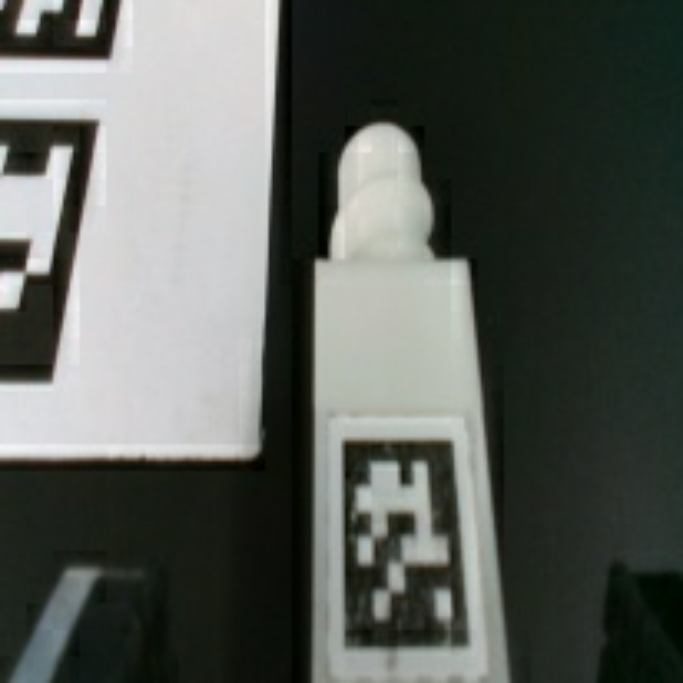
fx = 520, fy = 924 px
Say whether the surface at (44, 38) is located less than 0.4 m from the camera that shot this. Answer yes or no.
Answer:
yes
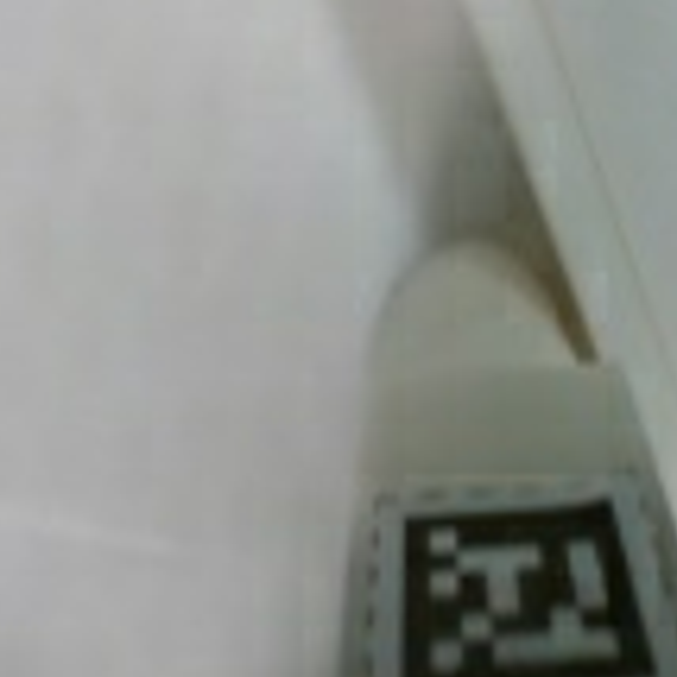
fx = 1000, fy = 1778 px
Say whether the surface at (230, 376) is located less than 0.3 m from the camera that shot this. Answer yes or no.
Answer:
yes
